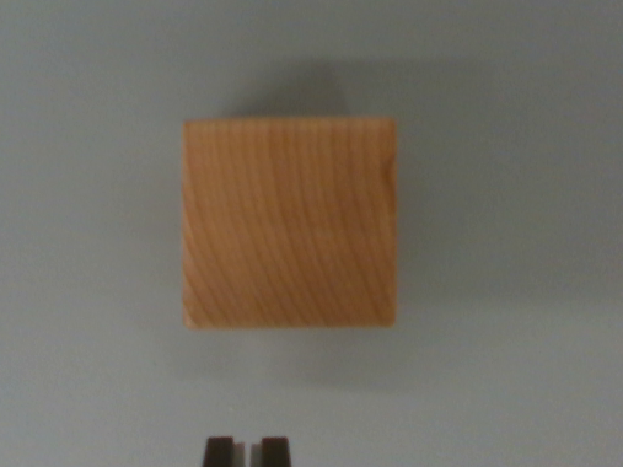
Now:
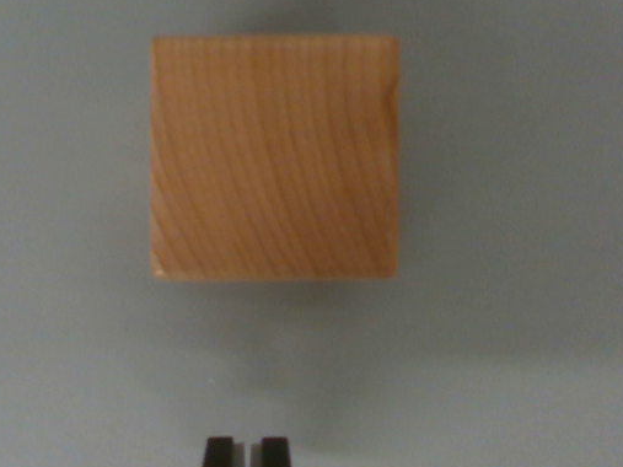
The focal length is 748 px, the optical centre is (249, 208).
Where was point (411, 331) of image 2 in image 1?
[409, 365]
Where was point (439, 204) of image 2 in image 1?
[433, 251]
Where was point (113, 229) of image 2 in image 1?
[142, 275]
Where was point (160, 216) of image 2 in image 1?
[190, 275]
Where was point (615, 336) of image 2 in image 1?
[592, 368]
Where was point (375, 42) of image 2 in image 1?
[375, 124]
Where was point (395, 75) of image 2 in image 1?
[392, 152]
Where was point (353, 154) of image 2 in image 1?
[357, 220]
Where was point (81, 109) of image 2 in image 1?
[114, 169]
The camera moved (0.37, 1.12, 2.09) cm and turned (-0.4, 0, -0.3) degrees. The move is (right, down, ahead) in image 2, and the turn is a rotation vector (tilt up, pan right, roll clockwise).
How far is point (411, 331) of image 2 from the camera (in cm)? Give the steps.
In image 1: (409, 365)
Lens distortion: small
With the camera's turn undone = (409, 365) rotated by (0.4, 0, 0.3) degrees = (408, 360)
Parallax in y = 360 - 331 = 29 px
Pixels from centre = 360 - 208 = 152 px
Depth = (focal length * move down - pixels from centre * move ahead) / parallax = (748 * 1.12 - 152 * 2.09) / 29 = (837.76 - 317.68) / 29 = 520.08 / 29 = 17.9 cm
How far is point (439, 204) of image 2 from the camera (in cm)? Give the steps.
In image 1: (433, 251)
Lens distortion: small
With the camera's turn undone = (433, 251) rotated by (0.4, 0, 0.3) degrees = (433, 247)
Parallax in y = 247 - 204 = 43 px
Pixels from centre = 247 - 208 = 39 px
Depth = (focal length * move down - pixels from centre * move ahead) / parallax = (748 * 1.12 - 39 * 2.09) / 43 = (837.76 - 81.51) / 43 = 756.25 / 43 = 17.6 cm
